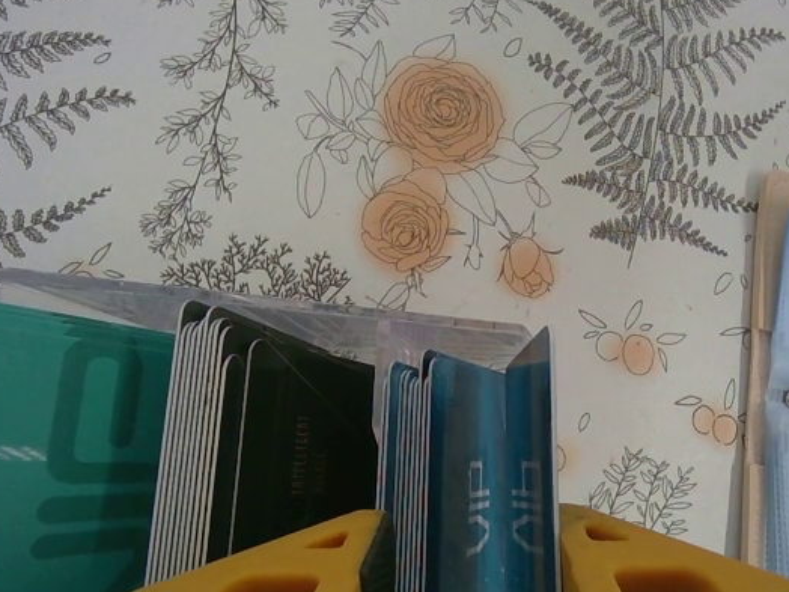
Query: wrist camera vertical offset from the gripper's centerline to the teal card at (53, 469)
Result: up 8 mm
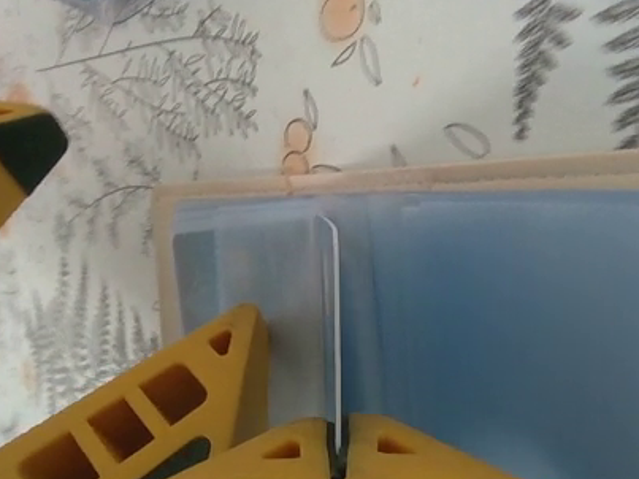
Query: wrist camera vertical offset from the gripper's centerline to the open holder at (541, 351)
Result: up 11 mm
